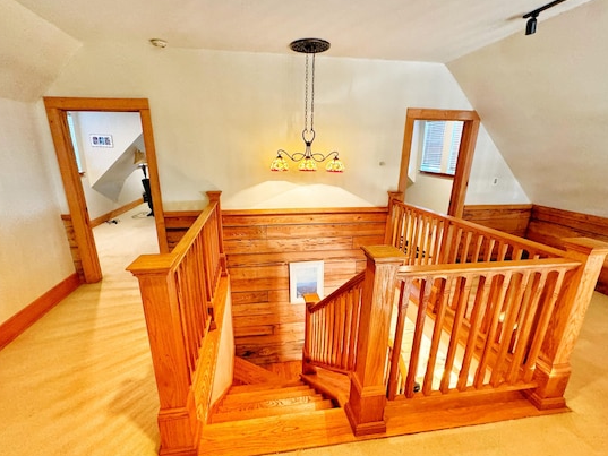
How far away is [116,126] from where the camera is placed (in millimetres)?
5382

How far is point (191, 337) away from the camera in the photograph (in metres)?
1.50

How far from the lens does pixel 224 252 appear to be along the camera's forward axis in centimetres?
336

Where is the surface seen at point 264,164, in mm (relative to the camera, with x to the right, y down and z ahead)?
(-481, -740, 3325)

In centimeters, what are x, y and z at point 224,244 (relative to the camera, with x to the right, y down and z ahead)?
(-100, 23, 341)

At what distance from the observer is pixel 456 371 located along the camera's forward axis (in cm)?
254

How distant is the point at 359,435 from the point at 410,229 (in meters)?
2.38

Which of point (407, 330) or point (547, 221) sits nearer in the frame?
point (407, 330)

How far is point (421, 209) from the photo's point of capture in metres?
3.08

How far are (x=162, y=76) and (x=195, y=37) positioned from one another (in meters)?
0.58

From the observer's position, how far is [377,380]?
138cm

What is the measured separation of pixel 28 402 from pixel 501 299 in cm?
284

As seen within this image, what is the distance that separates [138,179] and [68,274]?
201 inches

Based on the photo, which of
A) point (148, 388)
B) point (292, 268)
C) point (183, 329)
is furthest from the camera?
point (292, 268)

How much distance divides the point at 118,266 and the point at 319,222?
2.79 m

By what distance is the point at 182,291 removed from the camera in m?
1.37

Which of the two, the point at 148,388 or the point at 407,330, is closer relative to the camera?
the point at 148,388

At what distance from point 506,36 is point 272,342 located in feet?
13.5

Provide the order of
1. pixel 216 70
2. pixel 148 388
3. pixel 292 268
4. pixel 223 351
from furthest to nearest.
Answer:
pixel 292 268, pixel 216 70, pixel 223 351, pixel 148 388

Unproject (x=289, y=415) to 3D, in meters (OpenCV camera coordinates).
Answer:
(-0.09, 1.08, 1.51)

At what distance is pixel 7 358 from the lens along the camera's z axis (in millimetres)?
1920

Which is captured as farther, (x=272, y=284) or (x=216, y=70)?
(x=272, y=284)

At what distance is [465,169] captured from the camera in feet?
12.4
